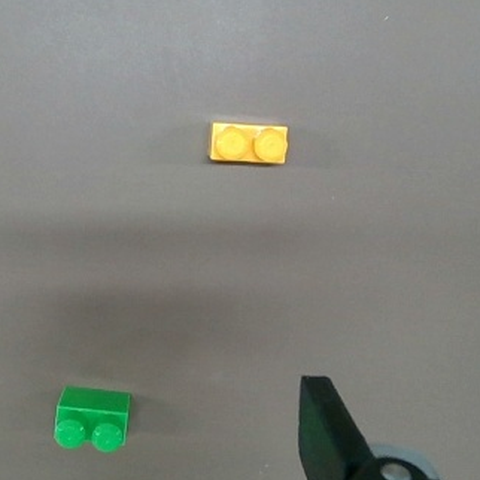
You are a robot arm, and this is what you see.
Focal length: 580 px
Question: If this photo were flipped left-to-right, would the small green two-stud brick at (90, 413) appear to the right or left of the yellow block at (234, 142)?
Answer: right

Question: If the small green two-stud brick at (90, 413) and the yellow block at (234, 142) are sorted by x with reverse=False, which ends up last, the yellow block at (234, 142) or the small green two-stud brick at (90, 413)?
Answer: the yellow block

